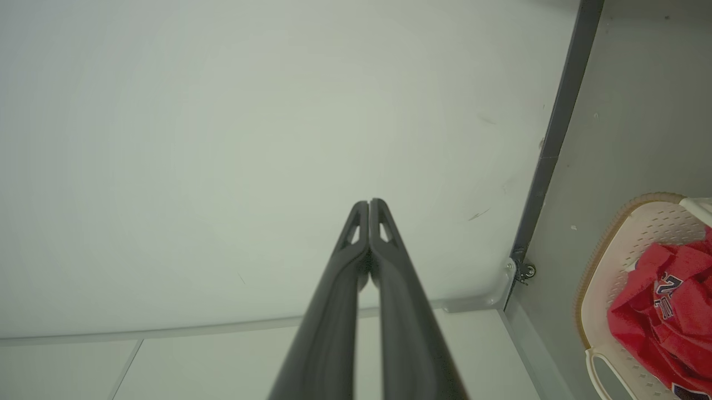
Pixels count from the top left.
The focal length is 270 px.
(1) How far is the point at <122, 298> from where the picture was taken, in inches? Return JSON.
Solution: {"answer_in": 30.7}
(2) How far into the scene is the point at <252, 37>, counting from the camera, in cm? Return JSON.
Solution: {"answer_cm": 44.2}
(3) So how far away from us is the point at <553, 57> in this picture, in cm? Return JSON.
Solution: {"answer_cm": 51.4}
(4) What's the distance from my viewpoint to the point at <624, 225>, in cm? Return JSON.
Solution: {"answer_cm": 34.2}
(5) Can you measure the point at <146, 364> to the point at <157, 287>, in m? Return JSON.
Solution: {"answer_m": 0.252}
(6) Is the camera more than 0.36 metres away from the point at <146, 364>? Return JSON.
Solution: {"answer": true}
